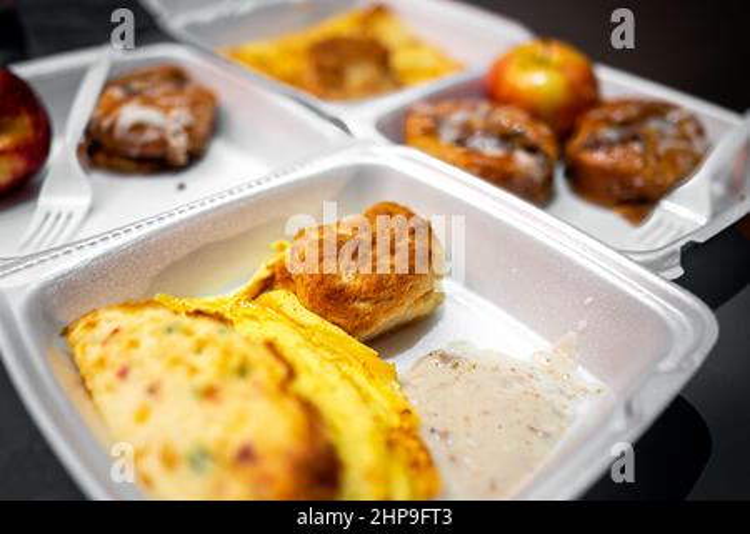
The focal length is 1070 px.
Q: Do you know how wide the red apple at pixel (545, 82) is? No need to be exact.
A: 66 mm
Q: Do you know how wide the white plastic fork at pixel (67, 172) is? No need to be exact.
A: 23 mm
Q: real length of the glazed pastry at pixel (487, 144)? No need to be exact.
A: 87 mm
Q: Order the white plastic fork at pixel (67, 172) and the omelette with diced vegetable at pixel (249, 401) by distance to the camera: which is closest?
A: the omelette with diced vegetable
